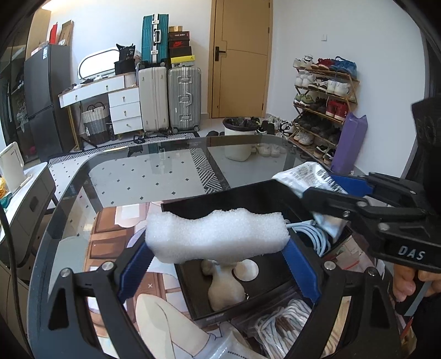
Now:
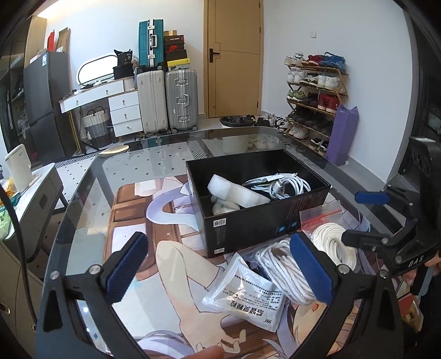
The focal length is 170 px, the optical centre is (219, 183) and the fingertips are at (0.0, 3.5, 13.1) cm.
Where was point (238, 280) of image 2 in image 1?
[231, 356]
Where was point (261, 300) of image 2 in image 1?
out of view
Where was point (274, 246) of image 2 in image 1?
[279, 315]
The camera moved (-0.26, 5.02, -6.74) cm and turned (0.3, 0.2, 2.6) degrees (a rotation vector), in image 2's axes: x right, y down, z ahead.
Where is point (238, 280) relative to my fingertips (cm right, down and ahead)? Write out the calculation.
In image 1: (231, 356)
Lens distortion: too large to triangulate
Depth by eye ≈ 15.7 cm
Right of the camera ≈ 2.0 cm
Down from the camera ≈ 10.2 cm
From the fingertips = (right, down, depth) − fingertips = (2.0, 10.2, 15.7) − (0.0, 3.5, 13.1) = (2.0, 6.7, 2.6) cm
Between the fingers? no
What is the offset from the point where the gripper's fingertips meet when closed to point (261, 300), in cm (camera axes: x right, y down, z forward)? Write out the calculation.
In image 1: out of view, so can't triangulate
Depth by eye ≈ 14.1 cm
Right of the camera ≈ 4.3 cm
Down from the camera ≈ 12.0 cm
From the fingertips = (right, down, depth) − fingertips = (4.3, 12.0, 14.1) − (0.0, 3.5, 13.1) = (4.3, 8.5, 1.0) cm
Between the fingers? no
